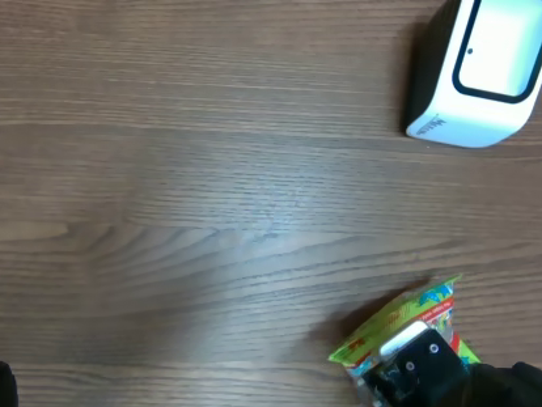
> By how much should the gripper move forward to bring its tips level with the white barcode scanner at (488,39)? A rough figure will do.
30 centimeters
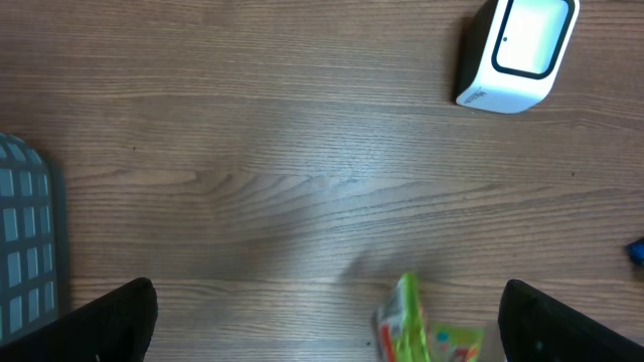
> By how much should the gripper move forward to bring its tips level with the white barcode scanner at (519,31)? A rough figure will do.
30 centimeters
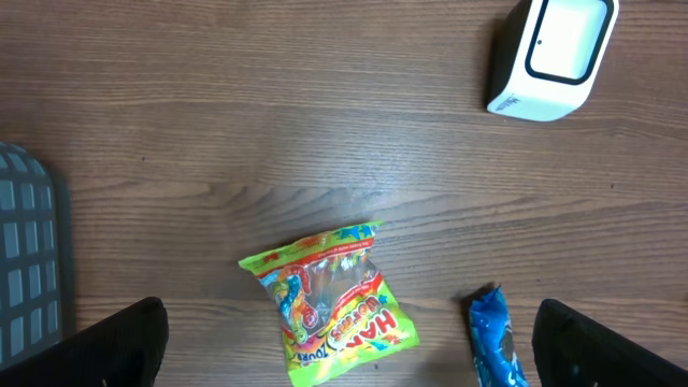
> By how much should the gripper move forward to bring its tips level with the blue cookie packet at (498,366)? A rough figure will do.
17 centimeters
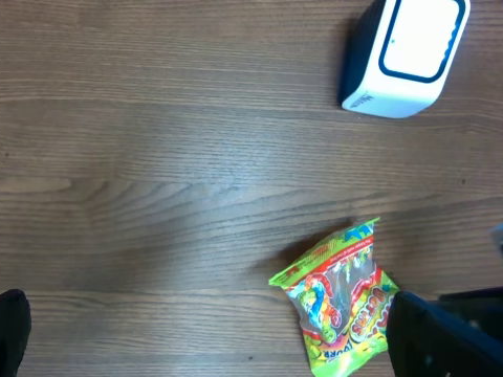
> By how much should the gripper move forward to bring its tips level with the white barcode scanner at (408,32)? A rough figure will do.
30 centimeters
